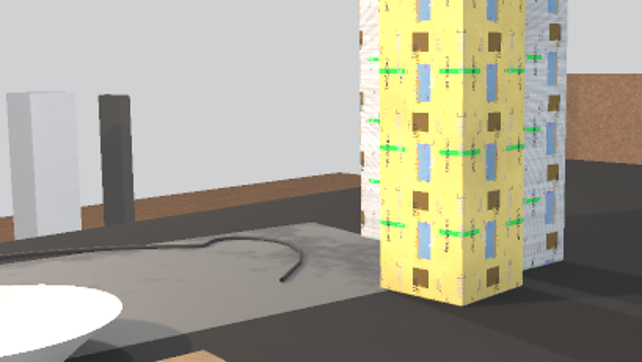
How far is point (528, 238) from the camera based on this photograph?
2.117 feet

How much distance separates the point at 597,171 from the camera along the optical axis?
125.8 centimetres

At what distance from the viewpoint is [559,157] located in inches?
25.99

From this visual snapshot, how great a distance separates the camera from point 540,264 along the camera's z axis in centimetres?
65.8

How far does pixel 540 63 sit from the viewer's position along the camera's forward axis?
2.083 ft

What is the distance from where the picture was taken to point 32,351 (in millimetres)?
425

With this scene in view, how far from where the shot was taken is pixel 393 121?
58.2cm

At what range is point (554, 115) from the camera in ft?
2.137

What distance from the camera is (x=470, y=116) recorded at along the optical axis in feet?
1.778
